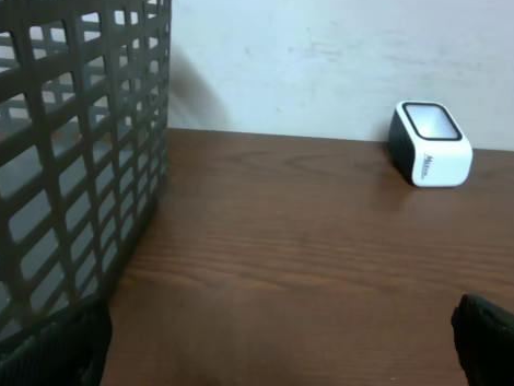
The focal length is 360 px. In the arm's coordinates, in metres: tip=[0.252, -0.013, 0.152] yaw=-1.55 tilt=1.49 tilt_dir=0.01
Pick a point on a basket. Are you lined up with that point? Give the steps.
Basket: at (49, 61)
Spot straight below the gripper: below the image
Offset right in the image ~ -0.105 m
Offset up in the image ~ 0.097 m
Image right, in the arm's axes = (cos(yaw), sin(yaw)) = (cos(-1.55), sin(-1.55)) = (0.021, -1.000)
Image up, in the arm's axes = (-sin(yaw), cos(yaw)) = (1.000, 0.021)
Move = offset right * image right + offset up * image up = -0.105 * (0.021, -1.000) + 0.097 * (1.000, 0.021) = (0.095, 0.107) m
Goal = tip + move = (0.252, -0.013) + (0.095, 0.107) = (0.347, 0.094) m
Length of the move = sqrt(0.095**2 + 0.107**2) = 0.143 m
Lined up (within 0.02 m)? 0.143 >= 0.02, so no
